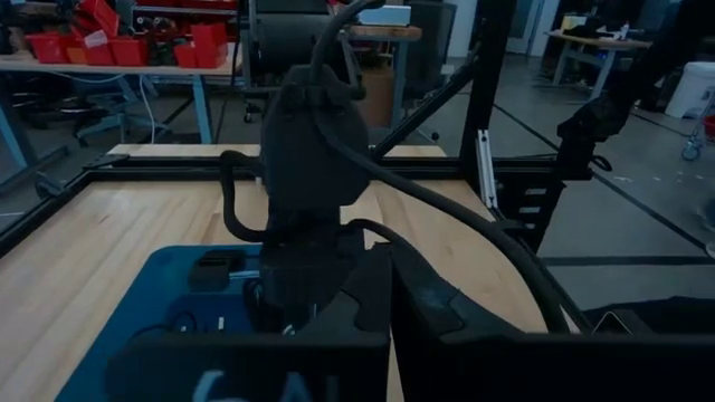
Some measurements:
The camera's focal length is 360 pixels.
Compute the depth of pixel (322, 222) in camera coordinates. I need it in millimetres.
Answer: 255 mm
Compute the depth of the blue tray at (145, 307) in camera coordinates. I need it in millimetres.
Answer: 358 mm
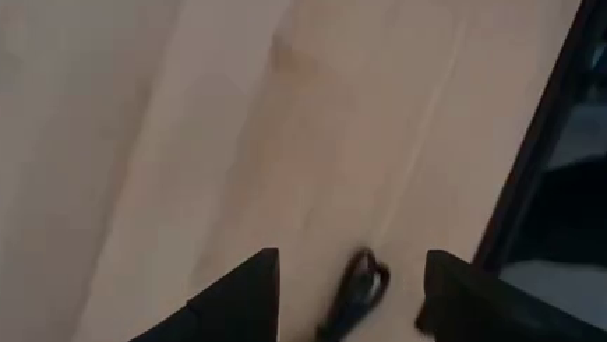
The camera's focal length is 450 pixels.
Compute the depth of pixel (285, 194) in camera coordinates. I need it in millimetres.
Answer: 244 mm
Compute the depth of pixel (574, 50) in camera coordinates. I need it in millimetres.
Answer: 254 mm
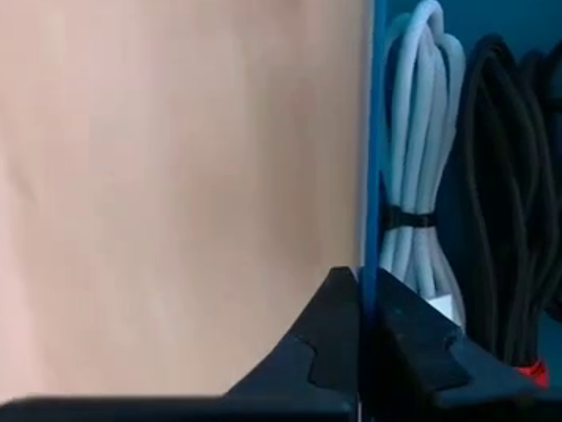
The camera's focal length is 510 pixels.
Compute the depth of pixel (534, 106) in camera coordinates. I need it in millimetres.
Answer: 128 mm
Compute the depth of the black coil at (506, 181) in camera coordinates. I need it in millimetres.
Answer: 127 mm
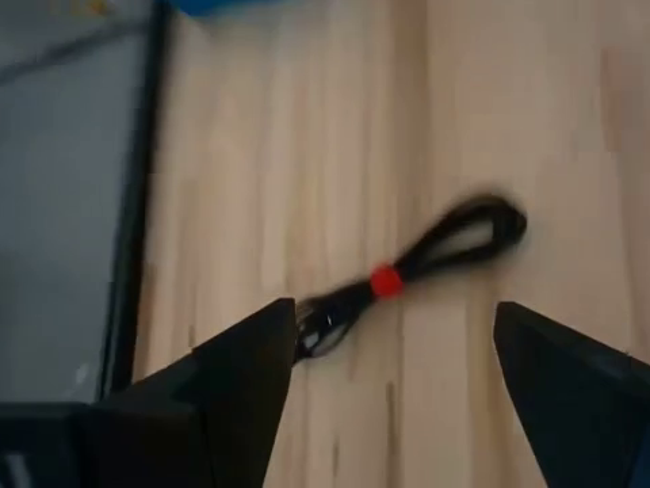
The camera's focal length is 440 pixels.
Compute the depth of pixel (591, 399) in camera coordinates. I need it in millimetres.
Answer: 67 mm
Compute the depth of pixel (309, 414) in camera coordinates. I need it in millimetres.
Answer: 308 mm
